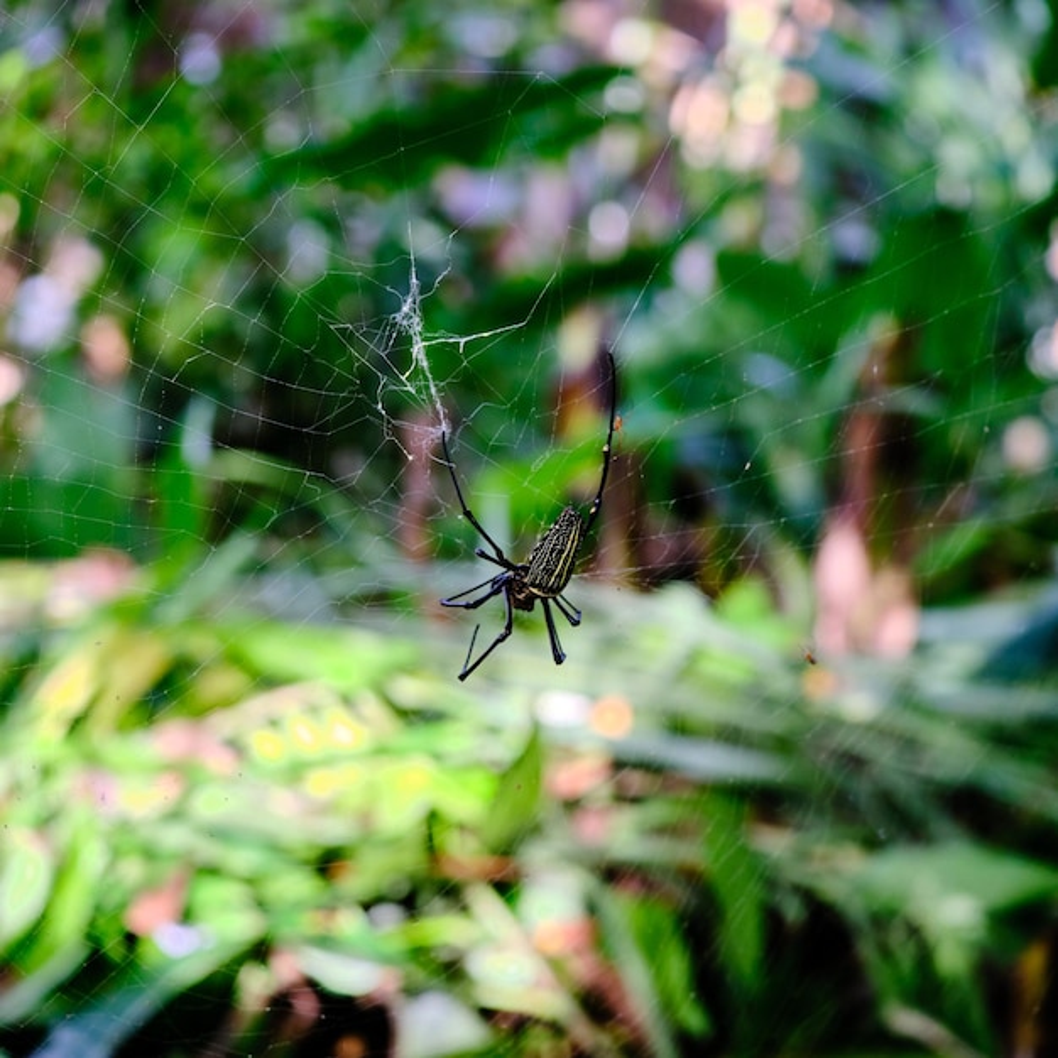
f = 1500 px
Q: Please report the distance between the lens and the spider seen at [539, 561]. Reply in plain English.
A: That's 0.557 m.
Q: Okay, point [989, 768] versus point [68, 788]: which one's closer to the camera? Reply in plain English.
A: Point [68, 788] is nearer.
Q: distance camera point [181, 467]
Reply in plain English.
A: Close to 0.539 m.
Q: How far from point [181, 467] is the spider seen at [539, 561]? Reply in plain English.
A: They're about 0.135 m apart.
Q: How far is point [370, 707] from point [68, 788]? Reply in plain English.
A: 0.111 m
